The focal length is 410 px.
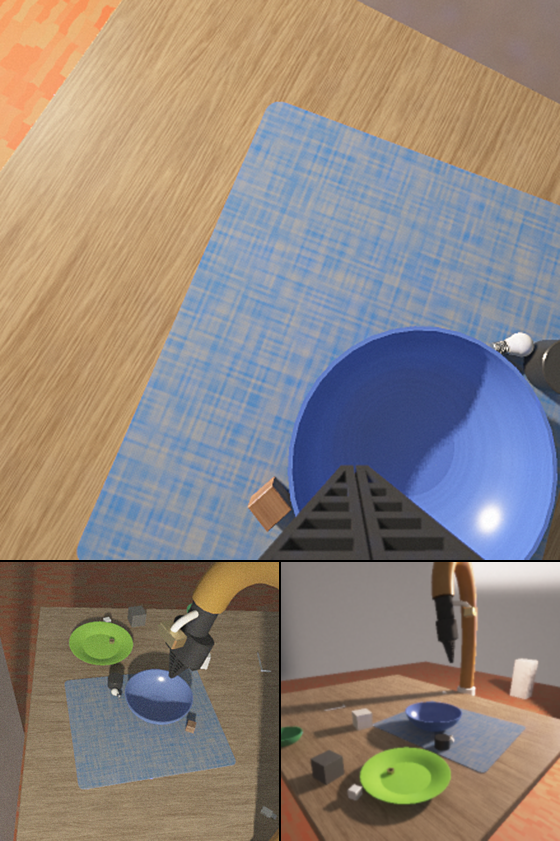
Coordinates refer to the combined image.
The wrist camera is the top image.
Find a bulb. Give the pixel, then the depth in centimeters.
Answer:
[514, 345], 31.4 centimeters

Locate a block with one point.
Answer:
(270,504)

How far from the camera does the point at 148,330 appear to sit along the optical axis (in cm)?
35.9

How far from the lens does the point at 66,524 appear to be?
341 mm

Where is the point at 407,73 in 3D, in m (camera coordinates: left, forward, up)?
(-0.123, 0.378, 0.196)

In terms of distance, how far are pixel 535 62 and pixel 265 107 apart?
1.336 feet

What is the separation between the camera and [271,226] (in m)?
0.363

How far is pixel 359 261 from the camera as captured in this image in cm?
35.2

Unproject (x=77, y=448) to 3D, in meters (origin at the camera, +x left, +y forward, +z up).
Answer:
(0.154, 0.349, -0.132)

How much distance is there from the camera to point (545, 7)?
44.8 centimetres

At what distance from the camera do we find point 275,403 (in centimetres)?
34.0

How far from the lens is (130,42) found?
40.2 cm

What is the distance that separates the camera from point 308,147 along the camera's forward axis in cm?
37.1

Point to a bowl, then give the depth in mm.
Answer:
(435,437), 321 mm

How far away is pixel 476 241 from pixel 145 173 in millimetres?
297
